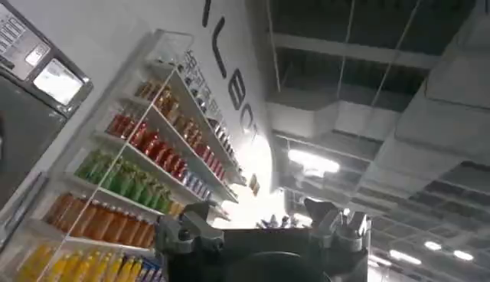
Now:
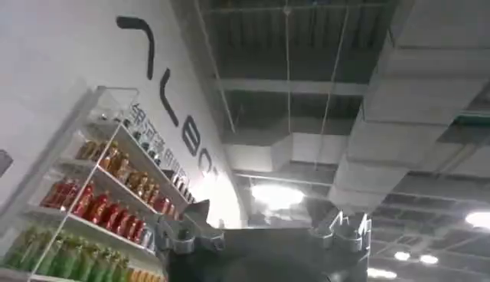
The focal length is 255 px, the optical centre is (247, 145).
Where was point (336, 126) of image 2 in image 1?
[390, 100]
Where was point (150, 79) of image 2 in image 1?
[205, 26]
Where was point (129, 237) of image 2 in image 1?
[172, 173]
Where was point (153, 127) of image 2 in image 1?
[202, 75]
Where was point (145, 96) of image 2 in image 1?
[198, 44]
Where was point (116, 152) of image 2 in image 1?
[169, 94]
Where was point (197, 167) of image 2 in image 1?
[239, 121]
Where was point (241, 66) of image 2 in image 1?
[298, 22]
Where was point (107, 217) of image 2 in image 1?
[156, 152]
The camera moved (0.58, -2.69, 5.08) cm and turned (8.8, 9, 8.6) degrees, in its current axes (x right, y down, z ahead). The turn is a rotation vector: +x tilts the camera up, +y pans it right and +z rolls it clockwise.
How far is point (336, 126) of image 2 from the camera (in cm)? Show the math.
Match in image 1: (390, 100)
Lens distortion: small
Without the rotation = (390, 100) rotated by (-8.8, -9, -8.6) degrees = (335, 125)
Disparity in x = 335 - 336 = -1 px, too small to triangulate
Depth by eye: about 494.0 cm
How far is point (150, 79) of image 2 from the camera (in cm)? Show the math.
Match in image 1: (205, 26)
Lens distortion: small
Without the rotation = (205, 26) rotated by (-8.8, -9, -8.6) degrees = (152, 77)
Disparity in x = 152 - 150 = 2 px, too small to triangulate
Depth by eye: about 277.6 cm
